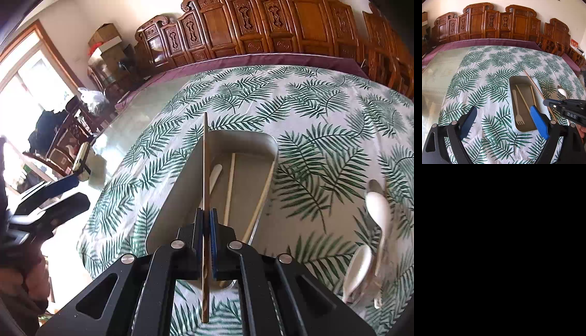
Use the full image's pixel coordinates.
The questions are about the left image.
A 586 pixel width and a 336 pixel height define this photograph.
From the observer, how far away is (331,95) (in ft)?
0.875

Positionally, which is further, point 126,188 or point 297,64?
point 297,64

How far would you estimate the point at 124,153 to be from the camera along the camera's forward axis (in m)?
0.437

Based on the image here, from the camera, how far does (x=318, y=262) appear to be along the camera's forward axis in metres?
0.136

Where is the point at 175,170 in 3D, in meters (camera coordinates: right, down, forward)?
(-0.060, -0.007, 0.308)

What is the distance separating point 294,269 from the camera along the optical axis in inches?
2.21

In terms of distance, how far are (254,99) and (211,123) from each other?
0.124 metres

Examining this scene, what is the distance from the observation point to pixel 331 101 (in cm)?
25.5

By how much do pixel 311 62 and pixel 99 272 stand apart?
3.994 feet

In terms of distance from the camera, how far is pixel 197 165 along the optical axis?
0.819ft

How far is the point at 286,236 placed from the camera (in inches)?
6.80

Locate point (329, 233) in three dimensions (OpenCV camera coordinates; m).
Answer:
(0.159, 0.076, 0.148)

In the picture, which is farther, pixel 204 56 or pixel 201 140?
pixel 204 56

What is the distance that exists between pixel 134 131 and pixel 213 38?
3.521 feet

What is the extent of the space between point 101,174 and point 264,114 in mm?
494

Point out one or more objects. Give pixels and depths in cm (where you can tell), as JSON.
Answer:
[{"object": "desk", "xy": [310, 103], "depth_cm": 27.6}, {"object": "dark chopstick", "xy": [205, 160]}]

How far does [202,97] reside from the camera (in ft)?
1.442

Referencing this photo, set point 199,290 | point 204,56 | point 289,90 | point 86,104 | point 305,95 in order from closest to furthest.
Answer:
point 199,290 < point 305,95 < point 289,90 < point 204,56 < point 86,104
